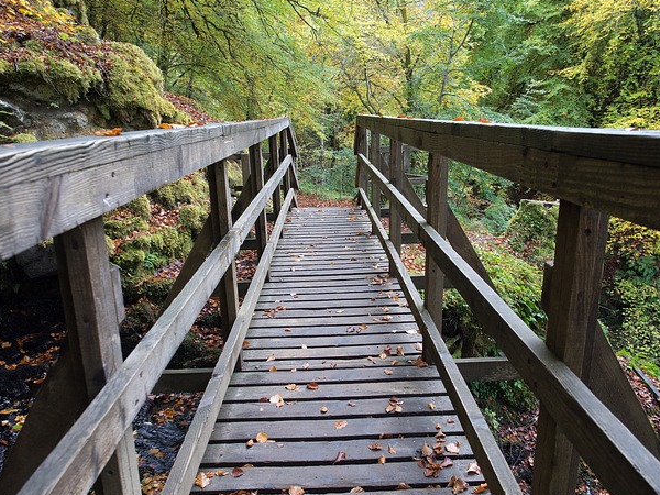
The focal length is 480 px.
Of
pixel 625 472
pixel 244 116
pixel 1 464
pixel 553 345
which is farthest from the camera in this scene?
pixel 244 116

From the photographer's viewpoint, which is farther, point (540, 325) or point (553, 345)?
point (540, 325)

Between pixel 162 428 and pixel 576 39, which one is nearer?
pixel 162 428

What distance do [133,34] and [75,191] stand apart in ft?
38.4

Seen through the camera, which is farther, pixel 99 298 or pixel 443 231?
pixel 443 231

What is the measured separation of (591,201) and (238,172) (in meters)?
10.3

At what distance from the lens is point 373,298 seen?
15.5 ft

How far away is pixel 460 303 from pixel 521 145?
196 inches

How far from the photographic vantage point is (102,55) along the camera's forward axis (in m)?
7.29

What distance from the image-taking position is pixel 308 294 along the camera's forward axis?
16.1ft

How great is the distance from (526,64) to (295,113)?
359 inches

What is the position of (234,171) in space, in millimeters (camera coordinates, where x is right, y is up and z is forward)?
(-2179, 1750, 10951)

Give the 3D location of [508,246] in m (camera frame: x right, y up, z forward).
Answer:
(4.05, 0.01, 10.81)

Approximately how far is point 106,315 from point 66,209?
0.36 m

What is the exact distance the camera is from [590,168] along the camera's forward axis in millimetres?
1186

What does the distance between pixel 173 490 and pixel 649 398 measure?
8.22 m

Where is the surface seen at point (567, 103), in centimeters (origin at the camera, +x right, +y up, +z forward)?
(709, 429, 1433)

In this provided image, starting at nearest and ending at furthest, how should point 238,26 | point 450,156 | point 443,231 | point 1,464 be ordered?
point 450,156
point 443,231
point 1,464
point 238,26

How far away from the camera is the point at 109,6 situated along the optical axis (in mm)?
9847

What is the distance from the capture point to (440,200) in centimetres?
302

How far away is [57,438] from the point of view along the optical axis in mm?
1263

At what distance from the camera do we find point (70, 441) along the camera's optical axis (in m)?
1.04

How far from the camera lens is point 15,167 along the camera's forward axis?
0.86 metres
